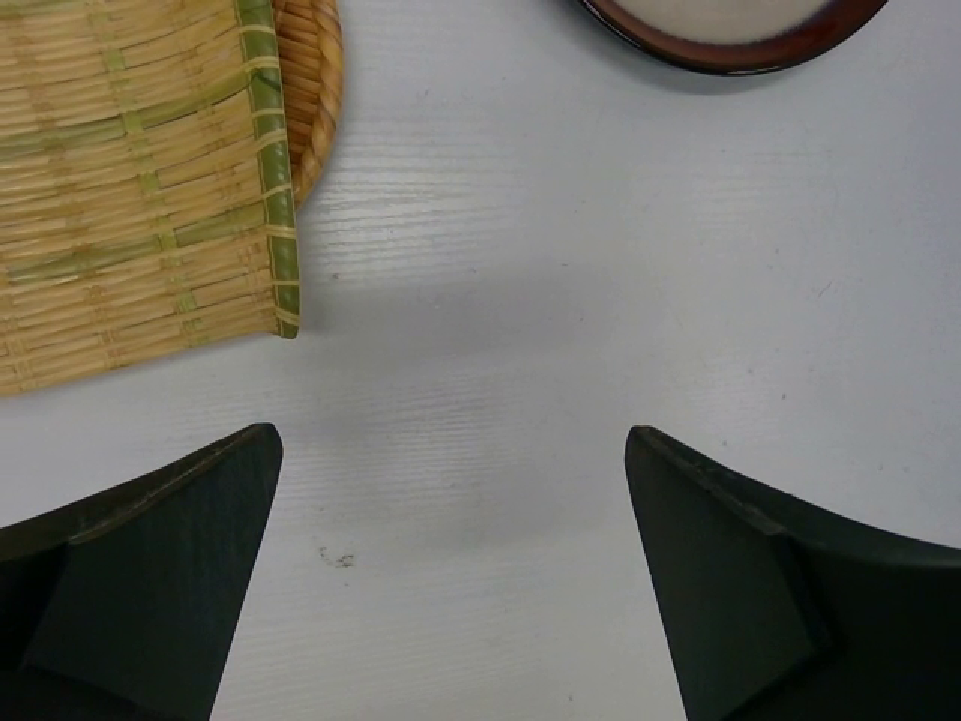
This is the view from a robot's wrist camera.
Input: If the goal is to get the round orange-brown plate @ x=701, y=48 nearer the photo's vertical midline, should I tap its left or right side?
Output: Right
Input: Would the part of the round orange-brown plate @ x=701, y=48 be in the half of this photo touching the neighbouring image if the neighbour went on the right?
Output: Yes
